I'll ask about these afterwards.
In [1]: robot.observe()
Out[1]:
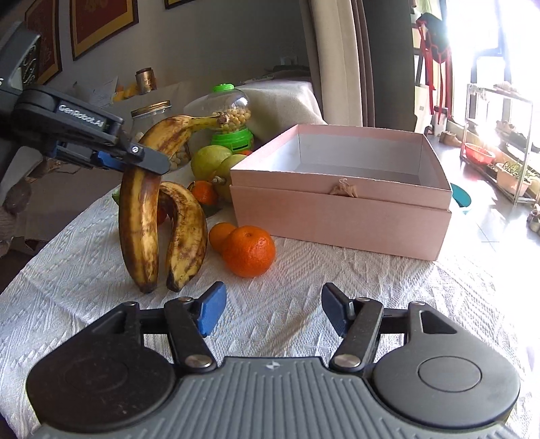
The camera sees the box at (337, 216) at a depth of 20.2 cm.
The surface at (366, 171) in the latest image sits 34.3 cm from the camera.
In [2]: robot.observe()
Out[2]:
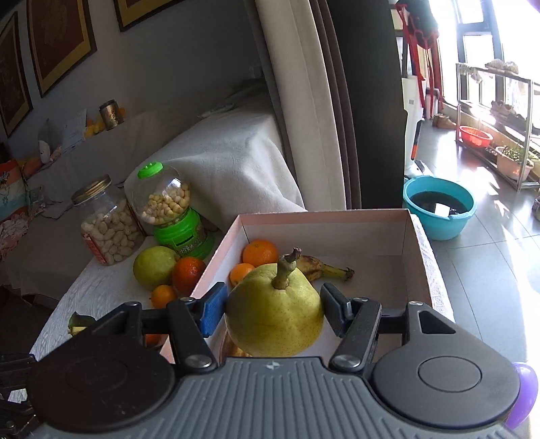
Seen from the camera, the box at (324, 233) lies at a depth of 26.7 cm.
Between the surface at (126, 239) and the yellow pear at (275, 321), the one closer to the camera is the yellow pear at (275, 321).
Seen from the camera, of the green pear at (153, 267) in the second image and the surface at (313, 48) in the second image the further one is the surface at (313, 48) in the second image.
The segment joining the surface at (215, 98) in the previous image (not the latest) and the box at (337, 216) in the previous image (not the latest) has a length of 30.2 cm.
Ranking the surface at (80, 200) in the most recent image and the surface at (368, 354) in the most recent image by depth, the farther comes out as the surface at (80, 200) in the most recent image.
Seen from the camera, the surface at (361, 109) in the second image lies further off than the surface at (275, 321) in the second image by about 62.3 cm.
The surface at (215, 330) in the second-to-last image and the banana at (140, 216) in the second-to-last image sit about 10.1 cm from each other.
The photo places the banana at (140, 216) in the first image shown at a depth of 17.3 cm.
